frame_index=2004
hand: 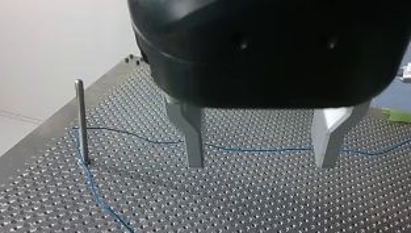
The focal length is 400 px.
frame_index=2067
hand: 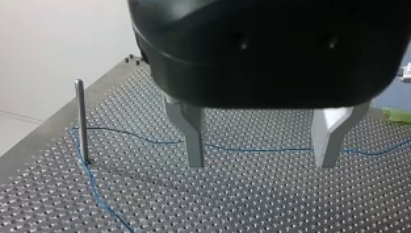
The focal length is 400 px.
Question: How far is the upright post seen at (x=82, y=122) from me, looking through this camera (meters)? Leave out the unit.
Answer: 0.664

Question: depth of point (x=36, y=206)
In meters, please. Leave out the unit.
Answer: 0.607

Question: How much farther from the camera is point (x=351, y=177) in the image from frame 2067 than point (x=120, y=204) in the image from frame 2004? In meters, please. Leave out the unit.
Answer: 0.123

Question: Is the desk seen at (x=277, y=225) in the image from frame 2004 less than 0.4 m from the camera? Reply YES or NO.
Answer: NO.

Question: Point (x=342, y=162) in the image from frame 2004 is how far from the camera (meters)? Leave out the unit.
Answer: 0.786

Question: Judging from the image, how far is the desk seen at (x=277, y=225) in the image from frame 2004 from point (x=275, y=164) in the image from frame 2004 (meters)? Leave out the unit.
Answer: 0.161

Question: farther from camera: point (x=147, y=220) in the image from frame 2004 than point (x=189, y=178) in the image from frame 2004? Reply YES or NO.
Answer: NO.

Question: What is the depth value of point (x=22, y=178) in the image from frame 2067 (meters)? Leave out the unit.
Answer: 0.658

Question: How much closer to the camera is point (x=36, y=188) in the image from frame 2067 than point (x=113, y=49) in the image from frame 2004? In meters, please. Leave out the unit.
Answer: 1.019

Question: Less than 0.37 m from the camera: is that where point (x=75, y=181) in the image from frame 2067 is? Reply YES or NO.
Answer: NO.

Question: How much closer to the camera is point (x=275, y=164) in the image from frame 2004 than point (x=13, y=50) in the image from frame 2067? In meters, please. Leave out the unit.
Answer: 1.055

